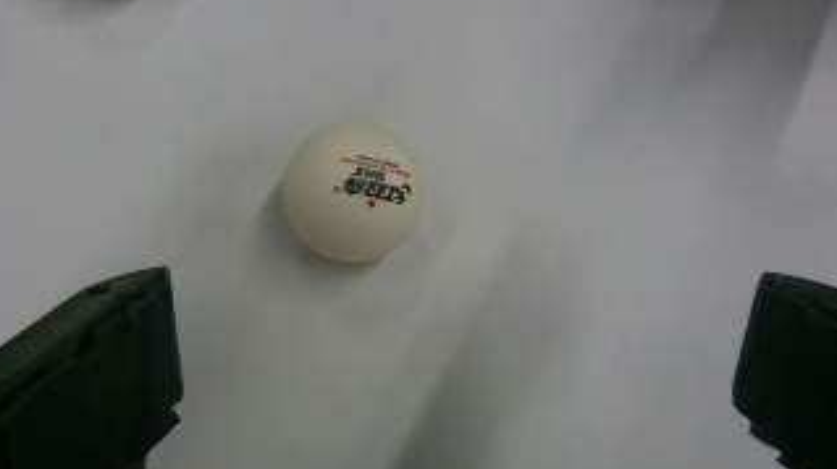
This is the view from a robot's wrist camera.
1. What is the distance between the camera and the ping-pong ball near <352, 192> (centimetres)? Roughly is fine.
~15 cm
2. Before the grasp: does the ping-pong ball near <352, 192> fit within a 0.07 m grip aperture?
Yes
